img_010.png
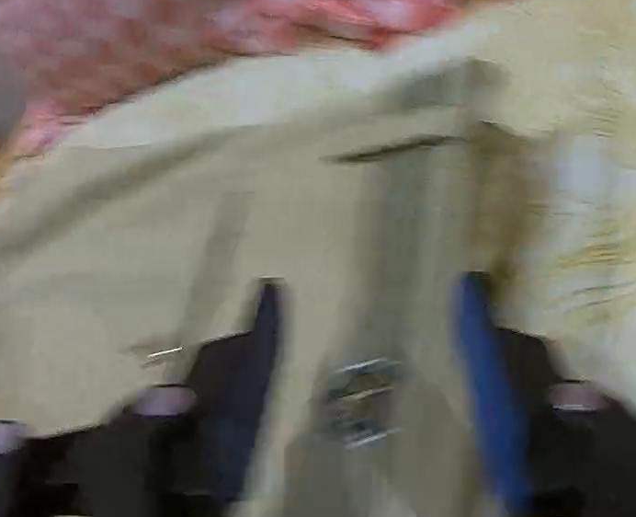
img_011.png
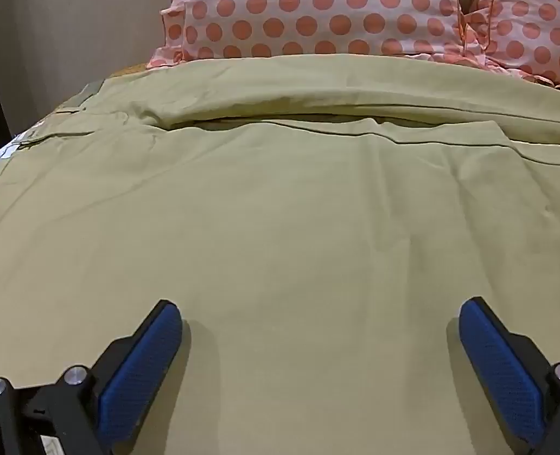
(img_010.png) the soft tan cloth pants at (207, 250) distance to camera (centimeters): 22.7
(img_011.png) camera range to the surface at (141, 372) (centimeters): 8.3
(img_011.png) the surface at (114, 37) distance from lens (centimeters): 55.9
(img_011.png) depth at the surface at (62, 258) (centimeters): 15.6
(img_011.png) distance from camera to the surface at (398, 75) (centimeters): 29.3
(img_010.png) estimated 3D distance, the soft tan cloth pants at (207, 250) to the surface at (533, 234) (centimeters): 12.5
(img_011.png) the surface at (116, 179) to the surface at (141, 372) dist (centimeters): 16.3
